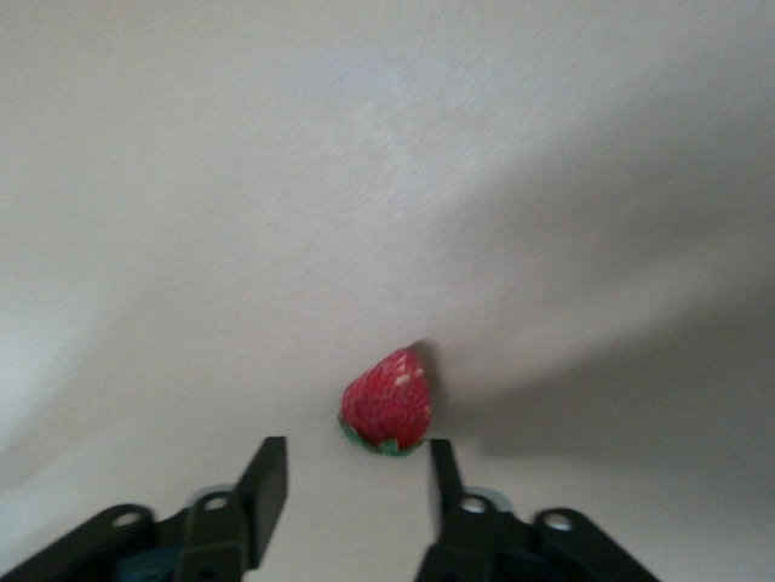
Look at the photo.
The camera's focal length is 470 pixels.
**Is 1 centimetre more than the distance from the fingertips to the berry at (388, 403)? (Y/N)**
N.

